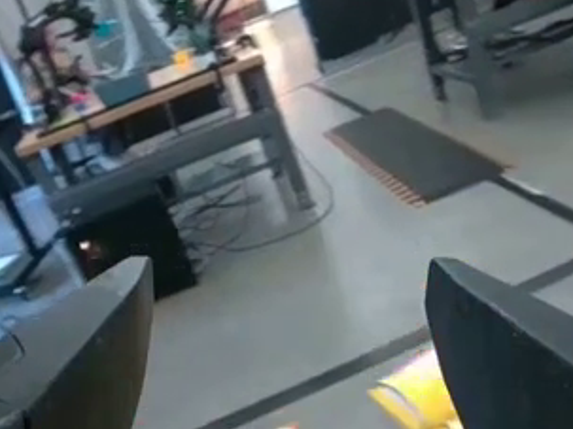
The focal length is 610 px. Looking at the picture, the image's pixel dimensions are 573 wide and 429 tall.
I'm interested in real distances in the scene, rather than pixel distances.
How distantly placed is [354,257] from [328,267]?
12.2cm

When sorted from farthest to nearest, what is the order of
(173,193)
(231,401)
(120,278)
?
(173,193), (231,401), (120,278)

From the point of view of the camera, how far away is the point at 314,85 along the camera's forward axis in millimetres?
5463

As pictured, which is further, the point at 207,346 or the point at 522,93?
the point at 522,93

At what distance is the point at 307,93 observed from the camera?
209.94 inches

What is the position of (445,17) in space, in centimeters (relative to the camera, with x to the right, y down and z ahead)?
(109.8, -137.1, 427.2)

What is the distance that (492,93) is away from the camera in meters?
3.934

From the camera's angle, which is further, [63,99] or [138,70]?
[63,99]

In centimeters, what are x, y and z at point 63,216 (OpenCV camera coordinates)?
(-104.9, 0.8, 280.9)

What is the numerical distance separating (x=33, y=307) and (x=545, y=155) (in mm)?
2702

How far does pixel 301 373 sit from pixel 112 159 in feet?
5.051

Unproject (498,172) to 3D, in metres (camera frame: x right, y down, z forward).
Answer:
(1.007, -0.203, 3.002)

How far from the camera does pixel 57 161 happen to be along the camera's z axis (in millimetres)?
3004

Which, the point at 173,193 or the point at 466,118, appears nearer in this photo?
the point at 173,193

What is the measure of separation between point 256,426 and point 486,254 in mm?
1108

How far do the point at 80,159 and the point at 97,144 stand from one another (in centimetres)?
11.6

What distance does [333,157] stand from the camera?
12.567ft

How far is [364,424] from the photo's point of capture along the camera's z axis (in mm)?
1865

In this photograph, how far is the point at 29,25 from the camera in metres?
3.083

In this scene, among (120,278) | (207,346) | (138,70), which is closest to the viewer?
(120,278)

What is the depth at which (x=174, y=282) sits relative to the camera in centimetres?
293.7

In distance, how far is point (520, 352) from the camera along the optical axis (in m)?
0.080

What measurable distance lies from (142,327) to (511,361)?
0.177 feet
